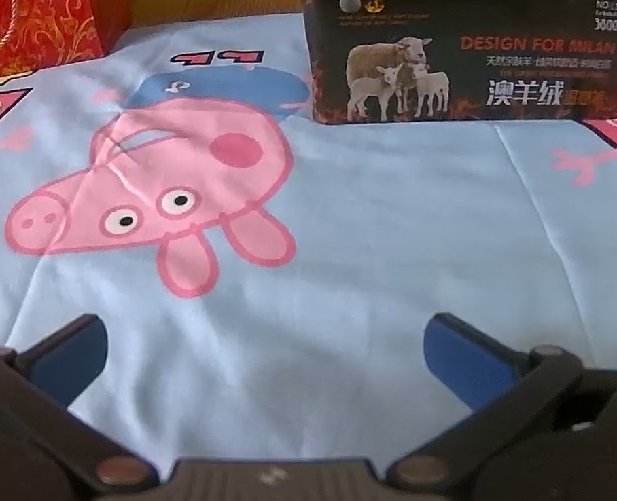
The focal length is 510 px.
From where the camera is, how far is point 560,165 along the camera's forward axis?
247 mm

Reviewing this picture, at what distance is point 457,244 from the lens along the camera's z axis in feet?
0.705

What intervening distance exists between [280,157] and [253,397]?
14.0 centimetres

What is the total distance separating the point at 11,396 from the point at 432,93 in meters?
0.259

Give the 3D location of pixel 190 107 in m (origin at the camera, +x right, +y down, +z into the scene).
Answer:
(-0.077, -0.093, 0.315)

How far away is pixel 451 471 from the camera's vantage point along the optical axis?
63 mm

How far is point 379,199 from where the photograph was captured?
239mm

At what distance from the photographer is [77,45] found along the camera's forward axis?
15.88 inches

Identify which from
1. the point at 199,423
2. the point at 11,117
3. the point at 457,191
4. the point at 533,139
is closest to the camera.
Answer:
the point at 199,423

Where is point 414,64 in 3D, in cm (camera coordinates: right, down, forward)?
(5.9, -10.0, 26.0)

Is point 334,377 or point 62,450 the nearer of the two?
point 62,450

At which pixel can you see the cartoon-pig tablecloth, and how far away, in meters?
[328,224], 0.230 meters

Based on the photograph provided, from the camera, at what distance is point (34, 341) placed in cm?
19.0

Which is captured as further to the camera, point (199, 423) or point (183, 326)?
point (183, 326)

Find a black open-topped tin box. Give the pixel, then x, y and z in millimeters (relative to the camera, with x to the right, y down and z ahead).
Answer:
(471, 54), at (91, -105, 254)

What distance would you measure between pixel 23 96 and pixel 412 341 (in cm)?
36.4

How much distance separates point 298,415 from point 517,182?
15.9 cm

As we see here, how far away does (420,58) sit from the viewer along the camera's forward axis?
0.843 feet

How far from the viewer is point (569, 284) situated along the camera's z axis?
0.639 feet
